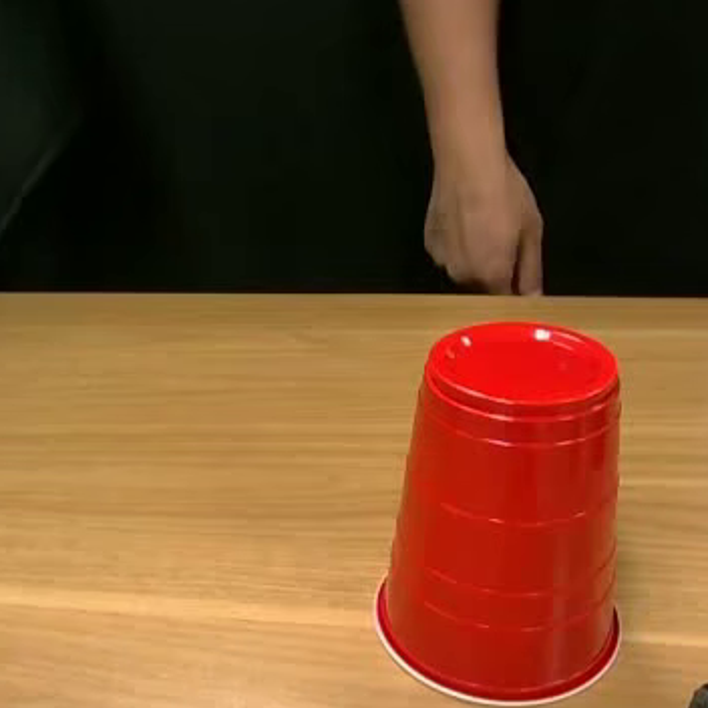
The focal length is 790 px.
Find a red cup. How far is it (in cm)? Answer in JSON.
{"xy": [493, 602], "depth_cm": 25.8}
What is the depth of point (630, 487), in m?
0.38
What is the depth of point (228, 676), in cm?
29.7
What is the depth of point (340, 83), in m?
0.58
